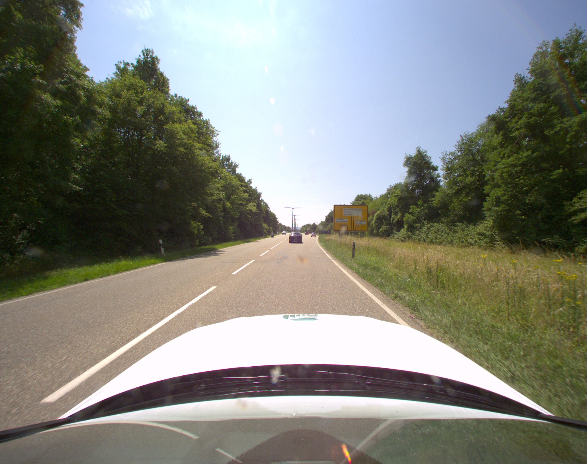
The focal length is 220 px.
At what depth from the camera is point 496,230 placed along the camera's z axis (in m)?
19.6

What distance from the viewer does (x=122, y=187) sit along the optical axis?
13.3 meters

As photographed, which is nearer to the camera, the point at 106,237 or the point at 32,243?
the point at 32,243

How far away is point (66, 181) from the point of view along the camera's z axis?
9.96 meters

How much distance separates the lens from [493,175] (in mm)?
18996

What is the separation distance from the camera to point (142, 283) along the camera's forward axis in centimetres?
680

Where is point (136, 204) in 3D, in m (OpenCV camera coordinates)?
(-11.25, -1.83, 15.35)

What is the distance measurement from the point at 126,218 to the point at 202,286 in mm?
11923

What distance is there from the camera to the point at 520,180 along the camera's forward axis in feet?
56.5

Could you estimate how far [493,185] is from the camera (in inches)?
746

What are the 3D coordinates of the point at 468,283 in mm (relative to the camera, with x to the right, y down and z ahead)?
(3654, 1108, 4705)

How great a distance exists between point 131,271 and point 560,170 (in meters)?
27.7

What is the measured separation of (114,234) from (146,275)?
40.0ft

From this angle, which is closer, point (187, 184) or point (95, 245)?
point (95, 245)

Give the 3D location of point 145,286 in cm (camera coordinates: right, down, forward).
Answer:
(-434, 156, 628)

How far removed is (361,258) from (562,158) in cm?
1802

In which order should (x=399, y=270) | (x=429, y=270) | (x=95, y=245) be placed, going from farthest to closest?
(x=95, y=245), (x=399, y=270), (x=429, y=270)

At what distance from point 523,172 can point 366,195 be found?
5903 centimetres

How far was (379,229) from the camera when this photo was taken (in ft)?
141

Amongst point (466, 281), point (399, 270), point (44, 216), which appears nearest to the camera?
point (466, 281)

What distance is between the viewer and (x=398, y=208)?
38.7 meters

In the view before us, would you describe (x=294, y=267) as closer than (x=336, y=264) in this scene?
Yes

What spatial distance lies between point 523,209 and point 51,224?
31.1 meters
